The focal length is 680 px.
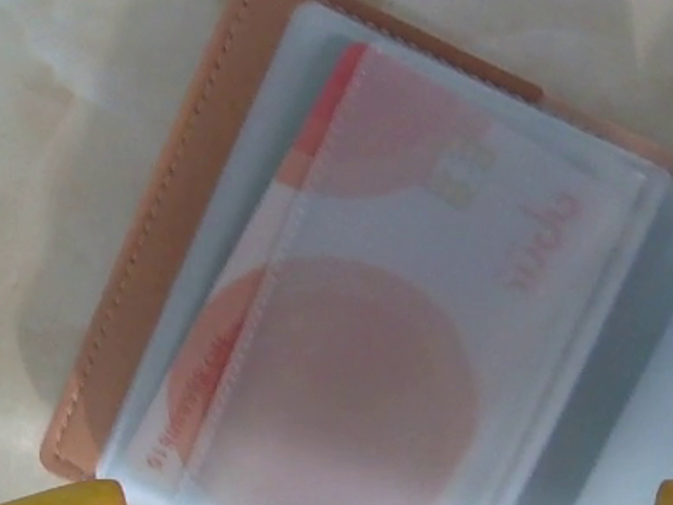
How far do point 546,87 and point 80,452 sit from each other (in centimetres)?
11.5

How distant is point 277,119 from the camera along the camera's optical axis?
121 mm

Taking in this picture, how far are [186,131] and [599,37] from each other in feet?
0.26

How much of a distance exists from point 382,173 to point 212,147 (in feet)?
0.11

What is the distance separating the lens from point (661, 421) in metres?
0.12

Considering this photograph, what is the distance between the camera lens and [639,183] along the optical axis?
11.6 centimetres

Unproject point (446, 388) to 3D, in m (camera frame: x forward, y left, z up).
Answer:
(0.120, -0.020, -0.024)

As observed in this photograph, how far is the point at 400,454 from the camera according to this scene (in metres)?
0.12

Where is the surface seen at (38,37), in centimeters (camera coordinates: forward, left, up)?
(13.1, 5.6, 4.0)

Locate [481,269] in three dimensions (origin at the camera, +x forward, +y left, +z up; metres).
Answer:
(0.118, -0.026, -0.003)

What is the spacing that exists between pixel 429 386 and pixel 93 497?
0.06 m

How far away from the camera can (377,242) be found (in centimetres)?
11.8

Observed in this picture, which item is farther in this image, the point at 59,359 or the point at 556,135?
the point at 59,359

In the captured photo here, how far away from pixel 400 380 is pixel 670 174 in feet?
0.20

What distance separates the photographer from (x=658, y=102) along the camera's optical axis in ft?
0.40

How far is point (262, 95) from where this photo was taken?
12.1 cm

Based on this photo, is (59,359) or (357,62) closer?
(357,62)

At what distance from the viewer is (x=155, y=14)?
0.13 metres

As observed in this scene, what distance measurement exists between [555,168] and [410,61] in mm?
31

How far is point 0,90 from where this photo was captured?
0.13 metres
